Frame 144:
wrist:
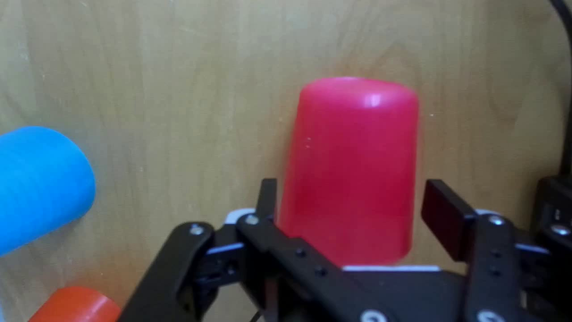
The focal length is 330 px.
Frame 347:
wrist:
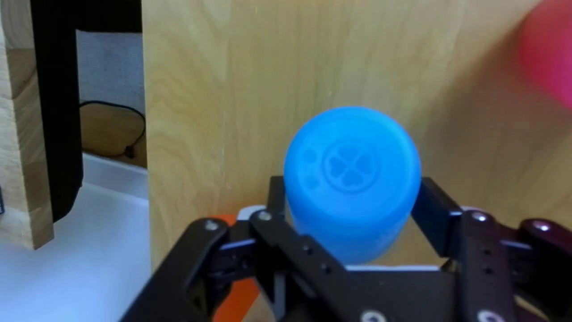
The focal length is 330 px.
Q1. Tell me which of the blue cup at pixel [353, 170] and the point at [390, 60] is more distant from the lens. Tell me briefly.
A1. Farther: the point at [390, 60]

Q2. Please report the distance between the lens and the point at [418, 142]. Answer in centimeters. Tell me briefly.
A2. Somewhere near 21.4 centimetres.

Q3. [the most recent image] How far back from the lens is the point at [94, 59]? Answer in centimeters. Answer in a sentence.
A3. Its depth is about 113.9 centimetres.

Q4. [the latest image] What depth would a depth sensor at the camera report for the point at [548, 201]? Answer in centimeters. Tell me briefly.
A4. 20.7 centimetres or so.

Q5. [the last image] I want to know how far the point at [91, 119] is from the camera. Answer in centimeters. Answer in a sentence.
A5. The camera is 125.0 centimetres from the point at [91, 119].

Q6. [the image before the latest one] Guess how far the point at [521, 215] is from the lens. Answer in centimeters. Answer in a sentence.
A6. It's roughly 21.6 centimetres from the lens.

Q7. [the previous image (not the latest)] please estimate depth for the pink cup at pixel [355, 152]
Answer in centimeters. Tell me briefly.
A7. About 14.5 centimetres.

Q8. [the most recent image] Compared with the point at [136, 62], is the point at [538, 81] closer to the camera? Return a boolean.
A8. true

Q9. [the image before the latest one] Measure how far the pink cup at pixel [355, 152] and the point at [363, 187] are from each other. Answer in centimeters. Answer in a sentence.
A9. The distance is about 1.6 centimetres.

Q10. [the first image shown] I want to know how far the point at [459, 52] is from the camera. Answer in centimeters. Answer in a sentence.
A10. It's about 18.9 centimetres away.

